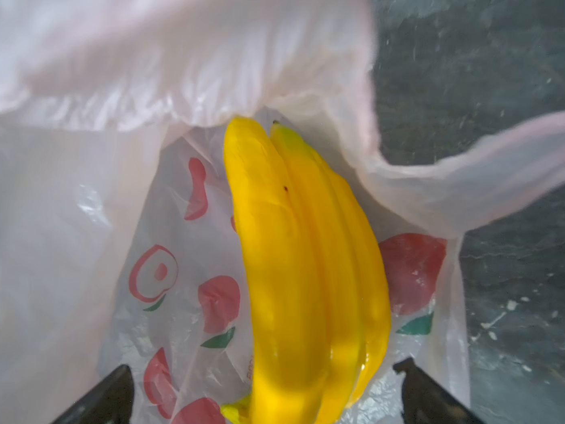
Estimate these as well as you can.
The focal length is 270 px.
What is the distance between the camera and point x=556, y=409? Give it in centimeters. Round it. 15
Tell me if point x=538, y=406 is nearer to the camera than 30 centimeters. yes
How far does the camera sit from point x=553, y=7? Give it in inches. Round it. 7
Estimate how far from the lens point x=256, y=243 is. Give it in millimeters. 117
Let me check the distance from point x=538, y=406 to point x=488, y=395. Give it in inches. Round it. 1
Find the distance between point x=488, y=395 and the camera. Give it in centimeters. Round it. 16
